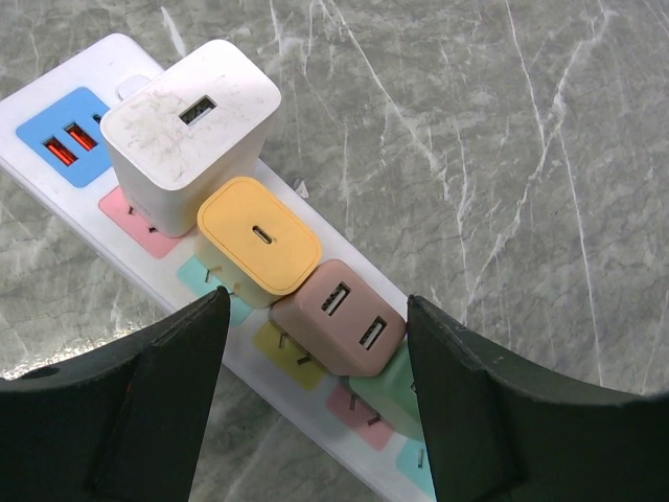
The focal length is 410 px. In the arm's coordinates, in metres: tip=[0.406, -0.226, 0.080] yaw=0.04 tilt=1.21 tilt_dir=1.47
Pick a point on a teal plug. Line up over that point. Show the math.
Teal plug: pixel (389, 392)
Spot straight below the gripper: (316, 302)
Gap right in the image ≈ 0.025 m
Gap up in the image ≈ -0.031 m
Image right, in the arm's axes = (cos(yaw), sin(yaw)) = (cos(0.04), sin(0.04)) = (0.999, 0.040)
Image up, in the arm's axes = (-sin(yaw), cos(yaw)) = (-0.040, 0.999)
Move = gap right × image right + gap up × image up = 0.025 × (0.999, 0.040) + (-0.031) × (-0.040, 0.999) = (0.026, -0.030) m
Target = tip + move = (0.406, -0.226) + (0.026, -0.030) = (0.432, -0.256) m
Distance to move = √(0.026² + (-0.030)²) = 0.040 m
Lined up before moving (within 0.02 m)? 0.040 ≥ 0.02, so no
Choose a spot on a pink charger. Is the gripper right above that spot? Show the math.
Pink charger: pixel (336, 316)
Spot straight below the gripper: (316, 302)
Gap right in the image ≈ 0.004 m
Gap up in the image ≈ -0.006 m
Image right, in the arm's axes = (cos(yaw), sin(yaw)) = (cos(0.04), sin(0.04)) = (0.999, 0.040)
Image up, in the arm's axes = (-sin(yaw), cos(yaw)) = (-0.040, 0.999)
Move = gap right × image right + gap up × image up = 0.004 × (0.999, 0.040) + (-0.006) × (-0.040, 0.999) = (0.004, -0.006) m
Target = tip + move = (0.406, -0.226) + (0.004, -0.006) = (0.410, -0.232) m
Distance to move = √(0.004² + (-0.006)²) = 0.007 m
Lined up (within 0.02 m)? 0.007 < 0.02, so yes
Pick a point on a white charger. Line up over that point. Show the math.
White charger: pixel (191, 131)
Spot straight below the gripper: (316, 302)
Gap right in the image ≈ -0.048 m
Gap up in the image ≈ 0.046 m
Image right, in the arm's axes = (cos(yaw), sin(yaw)) = (cos(0.04), sin(0.04)) = (0.999, 0.040)
Image up, in the arm's axes = (-sin(yaw), cos(yaw)) = (-0.040, 0.999)
Move = gap right × image right + gap up × image up = -0.048 × (0.999, 0.040) + 0.046 × (-0.040, 0.999) = (-0.050, 0.044) m
Target = tip + move = (0.406, -0.226) + (-0.050, 0.044) = (0.356, -0.182) m
Distance to move = √((-0.050)² + 0.044²) = 0.067 m
Lined up before moving (within 0.02 m)? 0.067 ≥ 0.02, so no
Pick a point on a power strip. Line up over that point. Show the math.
Power strip: pixel (115, 67)
Spot straight below the gripper: (316, 302)
Gap right in the image ≈ -0.086 m
Gap up in the image ≈ 0.104 m
Image right, in the arm's axes = (cos(yaw), sin(yaw)) = (cos(0.04), sin(0.04)) = (0.999, 0.040)
Image up, in the arm's axes = (-sin(yaw), cos(yaw)) = (-0.040, 0.999)
Move = gap right × image right + gap up × image up = -0.086 × (0.999, 0.040) + 0.104 × (-0.040, 0.999) = (-0.090, 0.100) m
Target = tip + move = (0.406, -0.226) + (-0.090, 0.100) = (0.316, -0.126) m
Distance to move = √((-0.090)² + 0.100²) = 0.135 m
Lined up before moving (within 0.02 m)? 0.135 ≥ 0.02, so no
